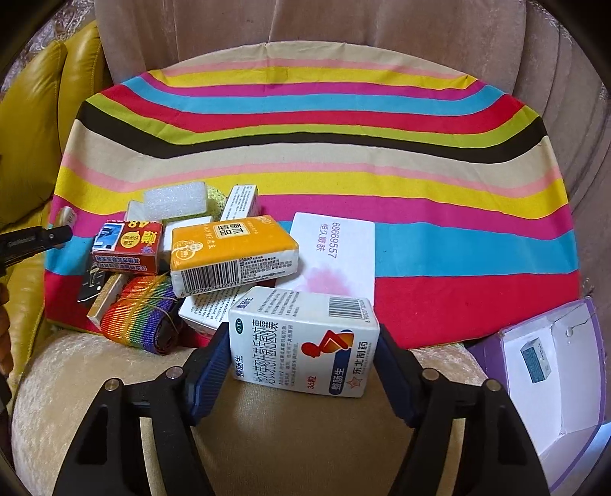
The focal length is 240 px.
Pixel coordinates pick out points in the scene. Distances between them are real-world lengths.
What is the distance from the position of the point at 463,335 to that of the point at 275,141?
350mm

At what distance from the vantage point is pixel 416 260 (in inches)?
7.90

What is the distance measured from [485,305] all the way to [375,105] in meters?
0.44

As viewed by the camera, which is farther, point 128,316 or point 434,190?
point 434,190

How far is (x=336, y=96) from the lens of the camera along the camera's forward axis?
16.19 inches

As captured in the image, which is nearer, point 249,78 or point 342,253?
point 342,253

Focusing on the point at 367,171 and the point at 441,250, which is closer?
the point at 441,250

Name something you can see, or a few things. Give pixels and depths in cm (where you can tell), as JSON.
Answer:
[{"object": "orange tissue pack", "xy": [233, 256], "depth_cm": 12.0}, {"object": "white medicine box", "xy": [306, 343], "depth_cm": 9.6}, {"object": "purple open box", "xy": [554, 374]}]

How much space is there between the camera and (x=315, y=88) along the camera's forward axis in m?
0.42

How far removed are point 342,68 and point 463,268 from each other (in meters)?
0.51

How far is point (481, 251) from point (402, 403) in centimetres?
22.7

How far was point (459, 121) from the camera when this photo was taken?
356 mm

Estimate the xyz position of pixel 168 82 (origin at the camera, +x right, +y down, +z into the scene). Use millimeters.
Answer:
(-324, -438, 371)

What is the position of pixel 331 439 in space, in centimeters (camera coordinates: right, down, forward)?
(1.4, 8.5, 8.9)

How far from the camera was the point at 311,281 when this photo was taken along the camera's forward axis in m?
0.15

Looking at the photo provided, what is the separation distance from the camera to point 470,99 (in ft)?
1.13

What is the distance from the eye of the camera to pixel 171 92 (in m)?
0.37

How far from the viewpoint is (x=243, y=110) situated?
15.80 inches
